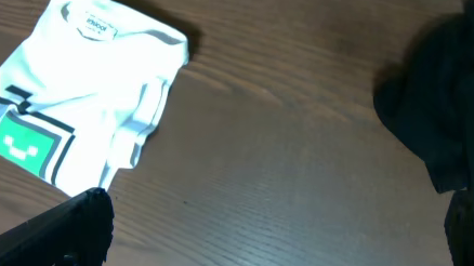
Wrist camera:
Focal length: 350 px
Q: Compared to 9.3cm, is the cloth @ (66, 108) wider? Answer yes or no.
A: yes
